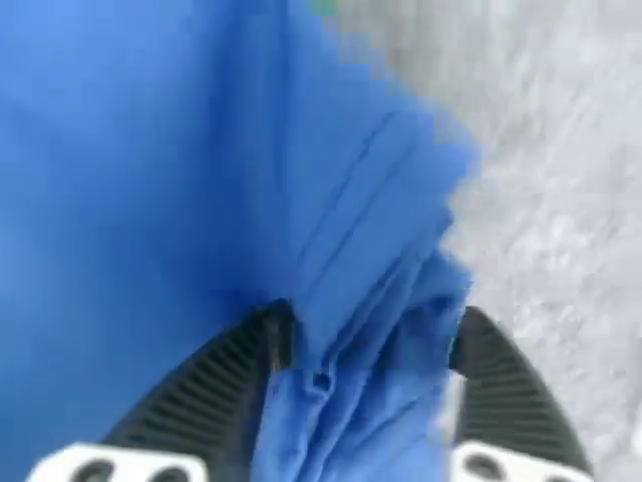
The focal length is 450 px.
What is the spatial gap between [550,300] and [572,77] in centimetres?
7.4

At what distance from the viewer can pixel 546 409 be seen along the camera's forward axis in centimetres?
8.6

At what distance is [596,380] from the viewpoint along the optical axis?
165 millimetres

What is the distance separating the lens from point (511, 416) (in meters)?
0.09

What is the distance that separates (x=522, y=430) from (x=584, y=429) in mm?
110

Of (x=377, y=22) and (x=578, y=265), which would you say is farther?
(x=578, y=265)

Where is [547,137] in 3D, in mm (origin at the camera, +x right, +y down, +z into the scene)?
(70, -34, 147)

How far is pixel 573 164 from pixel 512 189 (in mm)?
23

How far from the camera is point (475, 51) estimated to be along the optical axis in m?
0.14

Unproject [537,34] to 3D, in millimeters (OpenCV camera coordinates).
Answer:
(64, -64, 141)

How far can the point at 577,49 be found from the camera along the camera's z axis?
144mm

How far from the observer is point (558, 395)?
16.2cm

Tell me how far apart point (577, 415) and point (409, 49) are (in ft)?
0.46

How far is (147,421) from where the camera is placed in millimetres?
85

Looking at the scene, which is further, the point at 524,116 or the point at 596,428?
the point at 596,428

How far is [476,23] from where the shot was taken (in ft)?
0.45

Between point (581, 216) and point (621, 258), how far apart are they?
0.02 m

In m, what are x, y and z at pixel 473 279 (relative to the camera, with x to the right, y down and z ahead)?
(0.047, 0.013, 0.149)

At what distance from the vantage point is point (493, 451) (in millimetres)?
72

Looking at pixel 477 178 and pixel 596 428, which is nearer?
pixel 477 178

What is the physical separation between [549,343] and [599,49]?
9.9cm
